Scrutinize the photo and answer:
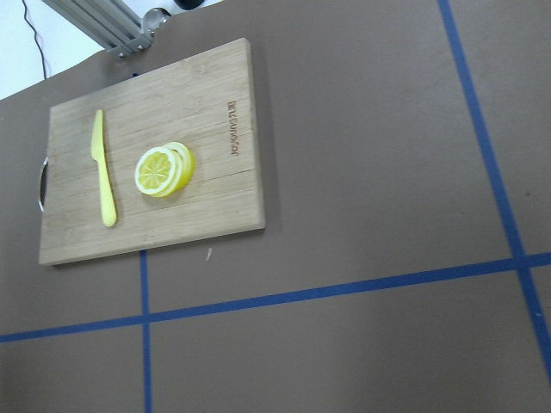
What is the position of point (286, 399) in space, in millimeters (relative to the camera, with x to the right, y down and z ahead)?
(9, 187, 383)

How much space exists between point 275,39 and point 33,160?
0.42 m

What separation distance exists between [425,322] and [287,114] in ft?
0.85

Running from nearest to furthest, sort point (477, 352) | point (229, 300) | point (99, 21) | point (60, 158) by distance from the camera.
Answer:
1. point (477, 352)
2. point (229, 300)
3. point (99, 21)
4. point (60, 158)

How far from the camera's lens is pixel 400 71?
0.41 meters

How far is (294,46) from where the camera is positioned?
1.551 ft

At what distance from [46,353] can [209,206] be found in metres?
0.30

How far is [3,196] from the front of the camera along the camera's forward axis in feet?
2.04

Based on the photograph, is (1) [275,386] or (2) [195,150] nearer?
(1) [275,386]

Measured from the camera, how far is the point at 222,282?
17.24 inches

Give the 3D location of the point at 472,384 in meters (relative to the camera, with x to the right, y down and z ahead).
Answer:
(0.161, 0.148, 0.327)

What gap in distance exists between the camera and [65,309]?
518mm

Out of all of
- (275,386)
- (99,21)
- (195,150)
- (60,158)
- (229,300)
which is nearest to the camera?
(275,386)

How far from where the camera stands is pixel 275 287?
41.3 cm

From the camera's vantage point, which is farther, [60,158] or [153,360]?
[60,158]

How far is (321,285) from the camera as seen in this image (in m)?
0.40

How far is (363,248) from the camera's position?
1.270 feet

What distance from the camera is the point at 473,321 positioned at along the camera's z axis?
0.34m

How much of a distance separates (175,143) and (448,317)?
0.34 metres

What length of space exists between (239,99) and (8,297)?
43.5 cm

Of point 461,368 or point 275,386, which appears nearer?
point 461,368

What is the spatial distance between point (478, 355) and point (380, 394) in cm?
9.0

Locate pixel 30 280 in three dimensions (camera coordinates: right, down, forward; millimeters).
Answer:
(-344, 105, 555)
